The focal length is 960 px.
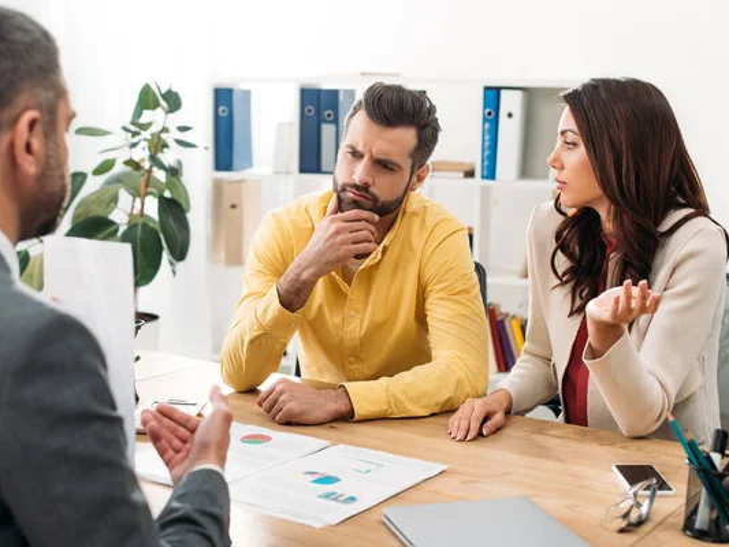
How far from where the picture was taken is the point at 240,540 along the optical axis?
1217 millimetres

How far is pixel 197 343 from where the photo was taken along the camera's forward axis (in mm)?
4165

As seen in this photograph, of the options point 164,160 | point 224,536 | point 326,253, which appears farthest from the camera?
point 164,160

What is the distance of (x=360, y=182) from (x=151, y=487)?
904 millimetres

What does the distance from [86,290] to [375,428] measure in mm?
648

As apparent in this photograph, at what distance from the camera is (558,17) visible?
3.69 m

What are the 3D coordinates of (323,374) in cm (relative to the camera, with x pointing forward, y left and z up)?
(218, 9, -23)

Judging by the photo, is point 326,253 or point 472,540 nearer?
point 472,540

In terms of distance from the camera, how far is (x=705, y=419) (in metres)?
1.88

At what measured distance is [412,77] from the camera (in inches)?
153

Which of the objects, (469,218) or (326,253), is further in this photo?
(469,218)

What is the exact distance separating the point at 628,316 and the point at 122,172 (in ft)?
7.94

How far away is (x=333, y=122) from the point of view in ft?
12.0

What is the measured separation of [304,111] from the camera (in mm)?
3682

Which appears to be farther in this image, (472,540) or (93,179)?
(93,179)

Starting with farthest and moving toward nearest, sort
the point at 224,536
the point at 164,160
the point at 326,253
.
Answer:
1. the point at 164,160
2. the point at 326,253
3. the point at 224,536

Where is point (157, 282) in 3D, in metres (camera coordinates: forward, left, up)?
(4.18, 0.90, -0.04)

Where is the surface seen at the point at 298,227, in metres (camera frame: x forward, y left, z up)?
(2.16, 0.15, 0.10)

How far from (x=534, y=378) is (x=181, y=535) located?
1161mm

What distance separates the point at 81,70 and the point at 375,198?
6.60 feet

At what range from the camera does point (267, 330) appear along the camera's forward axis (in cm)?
195

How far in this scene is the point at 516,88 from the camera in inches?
140

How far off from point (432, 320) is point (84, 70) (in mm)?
2232
